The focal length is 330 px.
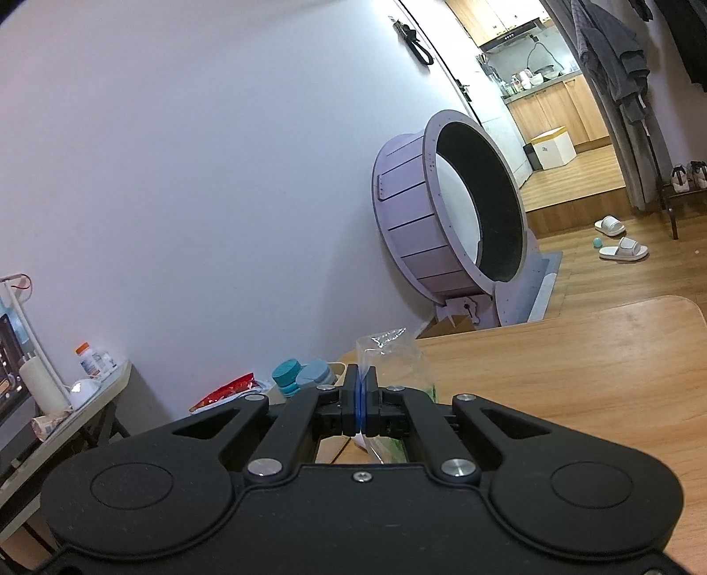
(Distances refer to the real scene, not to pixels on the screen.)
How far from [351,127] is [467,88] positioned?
1.535 m

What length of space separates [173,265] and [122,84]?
2.242 feet

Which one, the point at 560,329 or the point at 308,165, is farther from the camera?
the point at 308,165

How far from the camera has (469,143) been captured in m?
1.400

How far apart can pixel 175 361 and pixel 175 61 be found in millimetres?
1058

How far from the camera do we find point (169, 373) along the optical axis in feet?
2.654

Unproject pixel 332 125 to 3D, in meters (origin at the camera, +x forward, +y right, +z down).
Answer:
(1.278, -0.129, -0.719)

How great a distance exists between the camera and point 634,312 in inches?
10.96

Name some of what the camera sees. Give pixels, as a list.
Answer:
- red snack packet [226, 392]
- side table [79, 418]
- purple cat wheel [451, 217]

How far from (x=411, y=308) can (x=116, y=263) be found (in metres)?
1.168

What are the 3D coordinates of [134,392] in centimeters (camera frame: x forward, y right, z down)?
(73.2, -64.3, 27.9)

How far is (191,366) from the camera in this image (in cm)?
85.4

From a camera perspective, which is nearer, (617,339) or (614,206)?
(617,339)

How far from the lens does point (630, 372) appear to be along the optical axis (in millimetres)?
227

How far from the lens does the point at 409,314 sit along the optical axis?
4.718 ft

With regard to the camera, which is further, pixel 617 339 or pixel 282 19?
pixel 282 19

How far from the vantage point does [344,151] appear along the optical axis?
130.5cm

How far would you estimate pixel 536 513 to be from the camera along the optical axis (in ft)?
0.133
